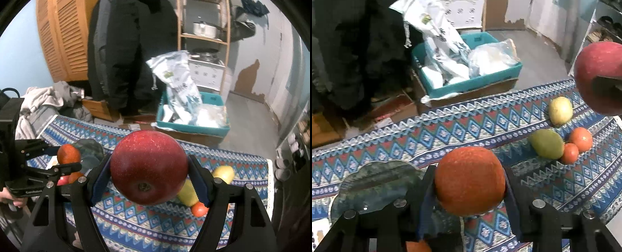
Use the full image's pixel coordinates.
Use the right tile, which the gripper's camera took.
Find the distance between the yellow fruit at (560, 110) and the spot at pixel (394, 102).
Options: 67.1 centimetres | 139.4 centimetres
67.1 centimetres
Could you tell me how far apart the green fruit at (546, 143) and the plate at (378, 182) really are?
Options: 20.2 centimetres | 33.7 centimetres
33.7 centimetres
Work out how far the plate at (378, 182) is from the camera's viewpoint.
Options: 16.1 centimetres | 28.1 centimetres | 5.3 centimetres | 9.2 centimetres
28.1 centimetres
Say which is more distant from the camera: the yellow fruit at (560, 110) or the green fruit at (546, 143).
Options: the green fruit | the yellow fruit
the yellow fruit
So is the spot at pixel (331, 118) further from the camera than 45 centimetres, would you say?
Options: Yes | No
Yes
